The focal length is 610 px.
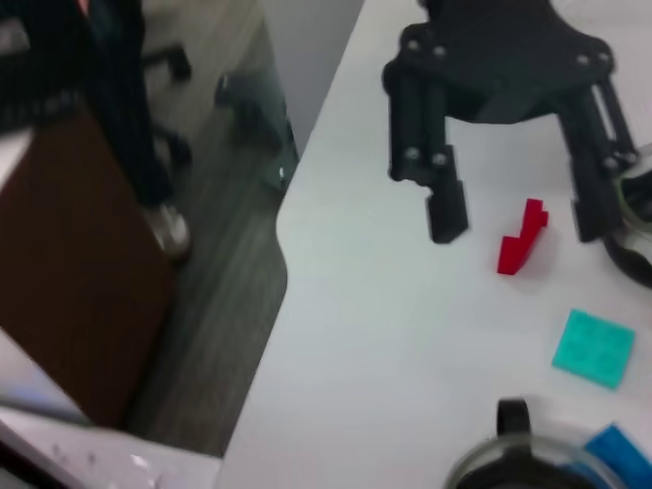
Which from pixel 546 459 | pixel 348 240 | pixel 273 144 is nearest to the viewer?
pixel 546 459

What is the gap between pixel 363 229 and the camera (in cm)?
39.7

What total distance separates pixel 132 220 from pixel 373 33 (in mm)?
730

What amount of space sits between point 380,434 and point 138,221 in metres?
0.93

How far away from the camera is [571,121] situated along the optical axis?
231mm

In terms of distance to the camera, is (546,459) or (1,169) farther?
(1,169)

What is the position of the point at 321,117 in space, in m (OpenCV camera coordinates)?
(-0.008, -0.099, 0.474)

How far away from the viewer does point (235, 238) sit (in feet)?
4.42

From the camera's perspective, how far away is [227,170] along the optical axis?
4.891 ft

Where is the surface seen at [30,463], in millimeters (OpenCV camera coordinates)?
(-273, 195, 562)

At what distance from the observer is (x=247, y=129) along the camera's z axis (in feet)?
5.17

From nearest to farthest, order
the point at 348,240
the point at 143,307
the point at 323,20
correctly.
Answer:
the point at 348,240 → the point at 323,20 → the point at 143,307

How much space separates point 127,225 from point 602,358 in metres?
0.94

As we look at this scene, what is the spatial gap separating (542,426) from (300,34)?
61.3 centimetres

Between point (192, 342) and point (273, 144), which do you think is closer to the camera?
point (192, 342)

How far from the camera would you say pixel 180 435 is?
1082 mm

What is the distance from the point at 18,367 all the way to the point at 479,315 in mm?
786

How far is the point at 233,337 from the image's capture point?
1190mm

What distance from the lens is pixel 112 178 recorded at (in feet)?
3.49

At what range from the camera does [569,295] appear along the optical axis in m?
0.35

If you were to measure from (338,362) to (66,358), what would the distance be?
2.440ft

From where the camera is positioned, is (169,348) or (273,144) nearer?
(169,348)

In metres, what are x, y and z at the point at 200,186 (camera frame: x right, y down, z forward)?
(-0.314, -0.143, 1.466)
